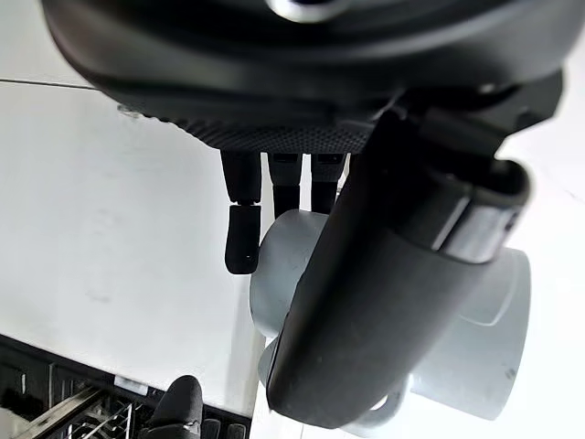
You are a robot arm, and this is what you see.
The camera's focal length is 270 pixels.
(1) Depth estimate for the spot at pixel column 246, row 80, please. [cm]
Solution: Looking through the camera, the spot at pixel column 246, row 80 is about 4.5 centimeters away.
(2) Quick check: how far is the spot at pixel column 230, row 130 from the cup @ column 474, row 338 in cm?
Solution: Measured point to point, the spot at pixel column 230, row 130 and the cup @ column 474, row 338 are 10.8 centimeters apart.
(3) What's the z-distance of the cup @ column 474, row 338 from the camera in cm?
Solution: Along the camera's viewing axis, the cup @ column 474, row 338 is 9.8 centimeters out.
(4) Which one is deeper in the image, the spot at pixel column 230, row 130 or the spot at pixel column 335, row 124?
Solution: Between the spot at pixel column 335, row 124 and the spot at pixel column 230, row 130, the one lying at greater depth is the spot at pixel column 230, row 130.
(5) What's the distance from my viewpoint to the spot at pixel column 366, row 131 in cm?
Solution: The distance from the camera to the spot at pixel column 366, row 131 is 7.5 centimeters.
(6) Estimate how far the spot at pixel column 246, row 80 lies from the spot at pixel column 296, row 262 in the physical scene. [cm]
Solution: Measured point to point, the spot at pixel column 296, row 262 and the spot at pixel column 246, row 80 are 9.4 centimeters apart.
(7) Compute the depth of the spot at pixel column 567, row 168 in camera coordinates. [cm]
Solution: Seen from the camera, the spot at pixel column 567, row 168 lies at a depth of 36.6 centimeters.
